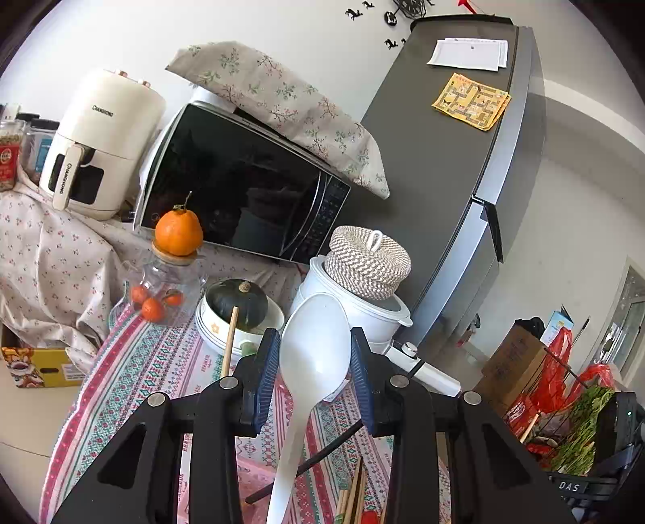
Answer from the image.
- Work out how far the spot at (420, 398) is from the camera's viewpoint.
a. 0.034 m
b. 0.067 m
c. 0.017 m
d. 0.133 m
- b
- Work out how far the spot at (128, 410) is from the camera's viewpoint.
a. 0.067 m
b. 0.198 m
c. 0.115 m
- b
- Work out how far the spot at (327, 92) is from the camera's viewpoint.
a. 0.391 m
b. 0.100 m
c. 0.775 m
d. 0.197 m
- c
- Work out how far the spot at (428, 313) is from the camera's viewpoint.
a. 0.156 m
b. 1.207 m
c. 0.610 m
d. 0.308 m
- c
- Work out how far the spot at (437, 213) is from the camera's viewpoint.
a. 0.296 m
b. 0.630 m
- b
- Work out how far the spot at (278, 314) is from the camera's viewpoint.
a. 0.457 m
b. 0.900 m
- a
